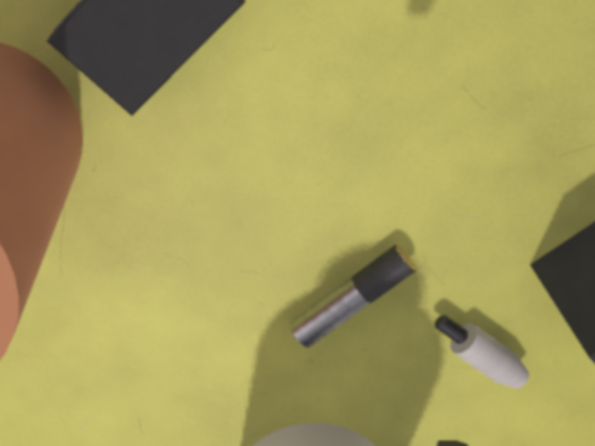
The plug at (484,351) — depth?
About 279 millimetres.

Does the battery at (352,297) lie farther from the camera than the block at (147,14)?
Yes.

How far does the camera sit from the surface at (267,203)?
About 259 millimetres.

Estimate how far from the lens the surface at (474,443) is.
About 312 millimetres.

